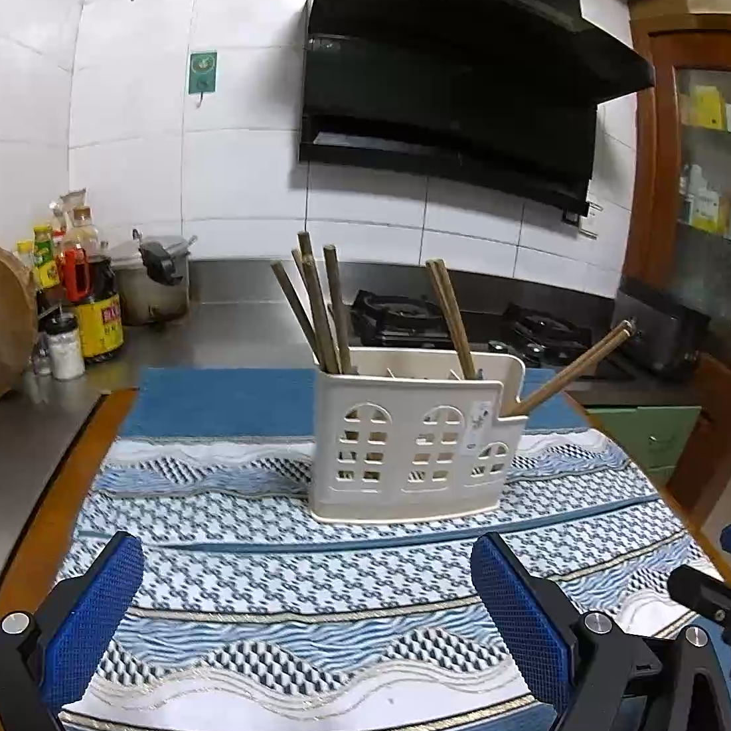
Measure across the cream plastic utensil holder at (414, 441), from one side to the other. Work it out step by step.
Real size: about 15.5 cm
Opposite edges: (416, 519), (420, 349)
Size in pixels = sqrt((420 - 416)^2 + (519 - 349)^2) = 170 px
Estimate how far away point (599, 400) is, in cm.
73.0
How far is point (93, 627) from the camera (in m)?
0.076
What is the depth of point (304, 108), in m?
0.764
